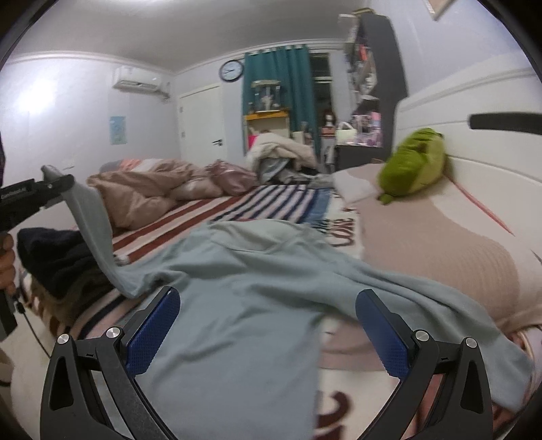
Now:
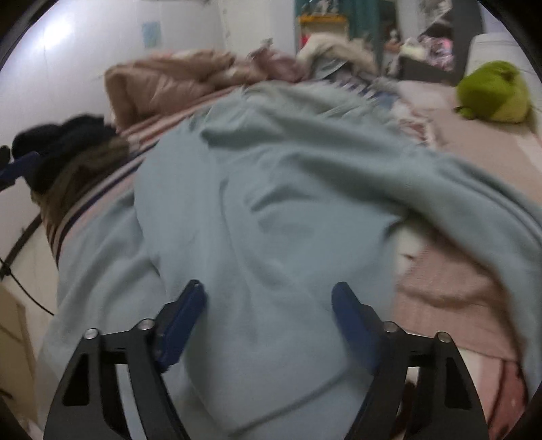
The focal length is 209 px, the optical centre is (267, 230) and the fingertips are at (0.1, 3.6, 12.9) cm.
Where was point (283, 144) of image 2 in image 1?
[245, 274]
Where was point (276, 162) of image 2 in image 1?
[243, 290]
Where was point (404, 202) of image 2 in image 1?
[325, 303]
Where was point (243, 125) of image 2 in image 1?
[214, 259]
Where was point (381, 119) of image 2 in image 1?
[313, 239]
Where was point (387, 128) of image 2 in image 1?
[317, 247]
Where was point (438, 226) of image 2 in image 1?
[347, 313]
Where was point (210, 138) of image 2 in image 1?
[190, 269]
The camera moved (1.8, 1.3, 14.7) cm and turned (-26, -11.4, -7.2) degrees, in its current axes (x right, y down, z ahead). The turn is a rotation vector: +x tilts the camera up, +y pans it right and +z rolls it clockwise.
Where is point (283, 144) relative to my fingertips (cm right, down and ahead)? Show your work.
In image 1: (245, 274)
Lens distortion: too large to triangulate
Estimated depth ≈ 26.0 cm
Right of the camera ≈ 2.2 cm
Down from the camera ≈ -11.4 cm
Offset = (right, down, depth) - fingertips = (2.2, -11.4, 26.0) - (0.1, 3.6, 12.9) = (2.1, -15.0, 13.1) cm
Between the fingers? no
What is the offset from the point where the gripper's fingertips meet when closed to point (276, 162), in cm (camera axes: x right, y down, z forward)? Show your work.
In image 1: (243, 290)
Lens distortion: too large to triangulate
Estimated depth ≈ 22.9 cm
Right of the camera ≈ 1.1 cm
Down from the camera ≈ -7.8 cm
Offset = (right, down, depth) - fingertips = (1.1, -7.8, 22.9) - (0.1, 3.6, 12.9) = (1.0, -11.4, 10.0) cm
Between the fingers? no
